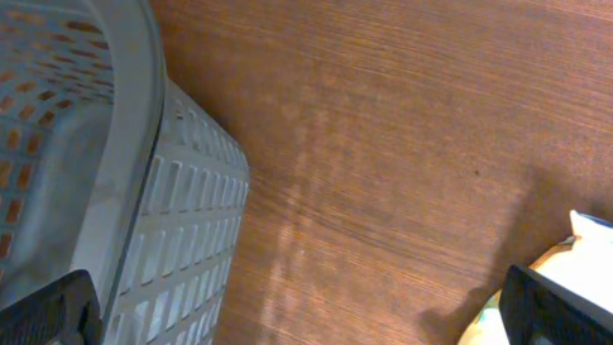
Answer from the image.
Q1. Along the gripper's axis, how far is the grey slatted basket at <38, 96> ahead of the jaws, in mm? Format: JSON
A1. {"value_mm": 297}

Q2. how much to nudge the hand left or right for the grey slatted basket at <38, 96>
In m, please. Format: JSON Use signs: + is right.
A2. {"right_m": -0.251}

